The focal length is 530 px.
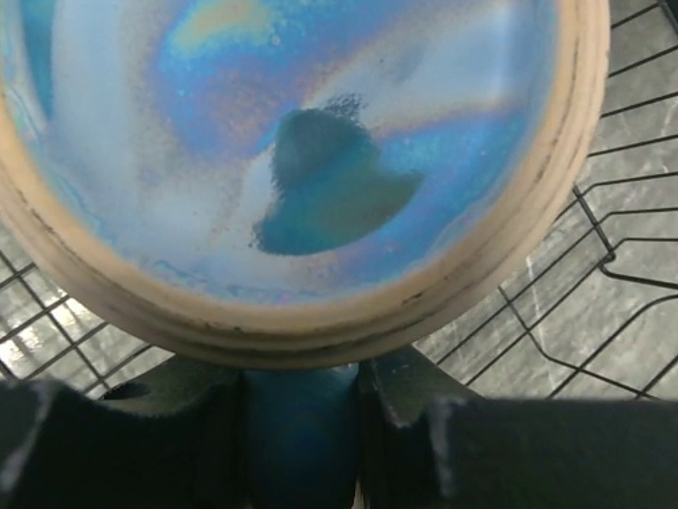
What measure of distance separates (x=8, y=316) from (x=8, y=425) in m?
0.343

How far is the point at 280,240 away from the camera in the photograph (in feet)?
0.228

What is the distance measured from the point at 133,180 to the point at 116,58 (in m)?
0.016

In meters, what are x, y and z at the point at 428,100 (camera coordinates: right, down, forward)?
(0.011, -0.020, 0.067)

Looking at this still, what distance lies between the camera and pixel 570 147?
67mm

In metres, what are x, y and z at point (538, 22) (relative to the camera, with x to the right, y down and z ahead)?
(0.025, -0.029, 0.064)

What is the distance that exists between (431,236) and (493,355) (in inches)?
14.78

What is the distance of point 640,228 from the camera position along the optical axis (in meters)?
0.453

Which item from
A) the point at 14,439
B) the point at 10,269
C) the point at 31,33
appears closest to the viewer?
the point at 14,439

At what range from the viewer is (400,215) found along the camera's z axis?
6.8cm

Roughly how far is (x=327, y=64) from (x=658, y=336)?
0.493 metres

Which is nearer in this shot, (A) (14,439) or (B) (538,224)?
(A) (14,439)

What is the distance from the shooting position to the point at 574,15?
0.210ft

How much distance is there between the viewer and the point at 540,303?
0.428 metres

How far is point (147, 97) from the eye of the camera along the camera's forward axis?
6.9 cm

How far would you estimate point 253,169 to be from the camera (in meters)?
0.069

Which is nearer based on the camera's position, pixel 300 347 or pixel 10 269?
pixel 300 347

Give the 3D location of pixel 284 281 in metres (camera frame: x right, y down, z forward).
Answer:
(-0.007, 0.003, 0.069)

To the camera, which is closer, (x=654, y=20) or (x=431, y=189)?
(x=431, y=189)

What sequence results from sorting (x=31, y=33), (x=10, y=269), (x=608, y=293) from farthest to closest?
(x=608, y=293) → (x=10, y=269) → (x=31, y=33)

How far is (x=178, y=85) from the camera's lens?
6.9 centimetres

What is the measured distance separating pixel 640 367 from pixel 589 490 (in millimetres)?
501
